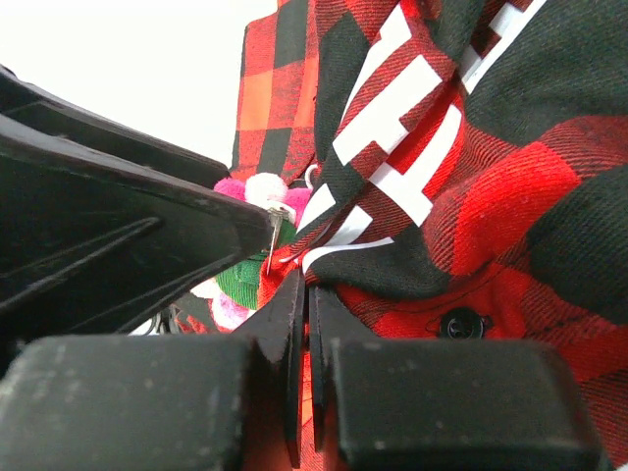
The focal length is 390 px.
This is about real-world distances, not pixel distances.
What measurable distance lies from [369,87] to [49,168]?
8.6cm

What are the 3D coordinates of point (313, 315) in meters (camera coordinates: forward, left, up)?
(0.102, 0.001, -0.021)

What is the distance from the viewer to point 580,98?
0.085 meters

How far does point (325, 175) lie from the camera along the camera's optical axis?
12.5cm

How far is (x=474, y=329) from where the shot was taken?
0.102 metres

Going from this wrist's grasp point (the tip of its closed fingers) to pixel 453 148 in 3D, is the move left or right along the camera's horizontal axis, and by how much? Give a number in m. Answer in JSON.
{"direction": "right", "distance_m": 0.043}

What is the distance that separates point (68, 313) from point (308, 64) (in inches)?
6.00

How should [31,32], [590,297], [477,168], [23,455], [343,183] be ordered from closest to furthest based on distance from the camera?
[23,455], [590,297], [477,168], [343,183], [31,32]

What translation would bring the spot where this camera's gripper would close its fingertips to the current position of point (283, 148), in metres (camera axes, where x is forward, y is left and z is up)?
(0.056, 0.015, 0.064)

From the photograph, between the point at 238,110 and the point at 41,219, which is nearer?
the point at 41,219

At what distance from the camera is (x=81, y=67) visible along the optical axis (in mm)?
415

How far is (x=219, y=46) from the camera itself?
32.5cm

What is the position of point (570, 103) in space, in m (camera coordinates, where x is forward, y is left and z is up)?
(0.085, -0.057, 0.029)

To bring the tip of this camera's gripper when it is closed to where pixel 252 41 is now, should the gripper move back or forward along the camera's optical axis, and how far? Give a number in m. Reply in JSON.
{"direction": "forward", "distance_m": 0.102}

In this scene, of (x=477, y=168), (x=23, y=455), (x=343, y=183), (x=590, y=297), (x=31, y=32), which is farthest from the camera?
(x=31, y=32)

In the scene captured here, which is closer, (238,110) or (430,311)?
(430,311)

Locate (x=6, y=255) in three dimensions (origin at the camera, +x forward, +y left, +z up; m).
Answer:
(0.092, 0.075, -0.005)

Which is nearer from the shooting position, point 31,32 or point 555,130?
point 555,130

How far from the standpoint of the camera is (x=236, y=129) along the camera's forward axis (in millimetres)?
269

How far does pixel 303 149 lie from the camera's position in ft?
0.606

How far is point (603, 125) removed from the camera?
0.247 ft

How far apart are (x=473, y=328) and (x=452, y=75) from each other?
0.232ft

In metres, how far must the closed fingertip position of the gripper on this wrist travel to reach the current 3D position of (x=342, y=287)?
0.031

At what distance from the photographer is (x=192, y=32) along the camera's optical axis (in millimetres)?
396

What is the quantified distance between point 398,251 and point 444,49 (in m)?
0.057

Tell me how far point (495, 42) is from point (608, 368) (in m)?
0.079
